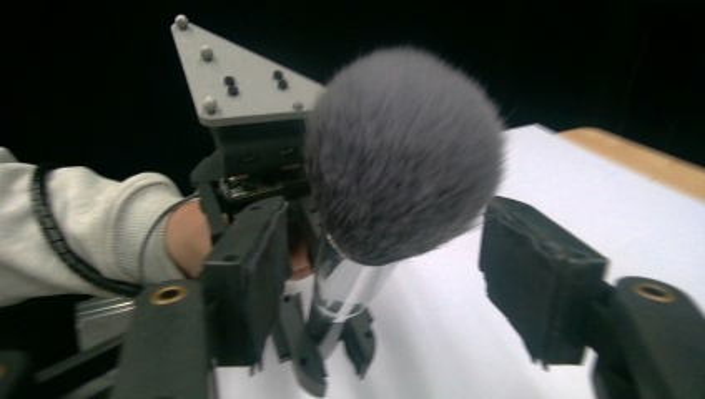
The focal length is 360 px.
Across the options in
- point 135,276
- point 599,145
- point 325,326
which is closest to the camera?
point 325,326

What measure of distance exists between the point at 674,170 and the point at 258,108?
1.727 feet

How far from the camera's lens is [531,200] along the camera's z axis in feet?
1.293

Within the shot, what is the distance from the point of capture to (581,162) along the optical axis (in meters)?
0.453

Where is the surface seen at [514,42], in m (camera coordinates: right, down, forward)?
(0.490, -0.474, 1.083)

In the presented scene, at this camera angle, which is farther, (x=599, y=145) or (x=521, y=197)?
(x=599, y=145)

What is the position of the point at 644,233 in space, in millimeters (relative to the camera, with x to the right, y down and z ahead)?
(268, 31, 329)

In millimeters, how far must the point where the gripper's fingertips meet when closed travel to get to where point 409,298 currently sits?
198

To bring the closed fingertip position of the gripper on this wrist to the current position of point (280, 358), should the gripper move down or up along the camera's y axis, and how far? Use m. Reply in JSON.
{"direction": "down", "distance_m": 0.059}

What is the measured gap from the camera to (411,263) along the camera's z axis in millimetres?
328

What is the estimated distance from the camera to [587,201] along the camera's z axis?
1.245ft

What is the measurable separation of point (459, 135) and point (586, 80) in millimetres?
1441

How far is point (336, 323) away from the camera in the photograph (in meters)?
0.128

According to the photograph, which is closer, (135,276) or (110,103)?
(135,276)

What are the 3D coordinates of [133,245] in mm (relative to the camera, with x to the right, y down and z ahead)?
(-168, 35, 278)

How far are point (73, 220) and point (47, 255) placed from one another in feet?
0.128

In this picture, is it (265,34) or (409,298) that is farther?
(265,34)

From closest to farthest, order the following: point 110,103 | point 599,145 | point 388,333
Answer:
1. point 388,333
2. point 599,145
3. point 110,103

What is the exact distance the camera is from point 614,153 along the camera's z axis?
1.632ft

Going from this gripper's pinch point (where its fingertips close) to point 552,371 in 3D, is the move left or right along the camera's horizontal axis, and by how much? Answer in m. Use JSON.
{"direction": "right", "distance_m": 0.119}

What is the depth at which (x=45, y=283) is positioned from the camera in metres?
0.299

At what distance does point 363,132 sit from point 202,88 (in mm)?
130

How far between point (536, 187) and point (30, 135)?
1.056m

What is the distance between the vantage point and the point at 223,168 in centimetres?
18.6

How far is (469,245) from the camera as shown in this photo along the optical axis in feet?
1.118

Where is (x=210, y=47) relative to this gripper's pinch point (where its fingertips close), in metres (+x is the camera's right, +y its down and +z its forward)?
(-0.072, -0.075, 0.049)
